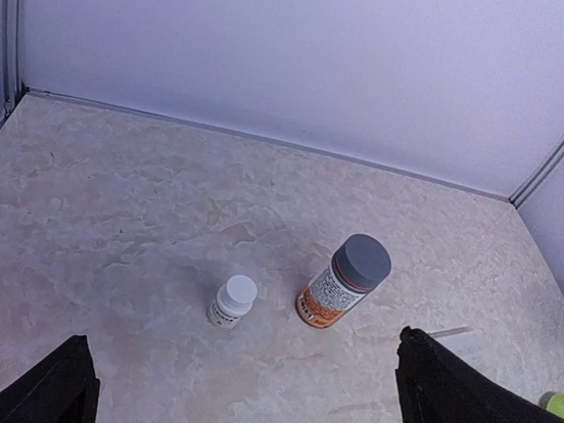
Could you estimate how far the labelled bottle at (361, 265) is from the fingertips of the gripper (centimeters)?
23
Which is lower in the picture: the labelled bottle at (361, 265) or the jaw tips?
the jaw tips
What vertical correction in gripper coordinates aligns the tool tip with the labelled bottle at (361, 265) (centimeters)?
down 11
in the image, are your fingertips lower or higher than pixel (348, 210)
lower
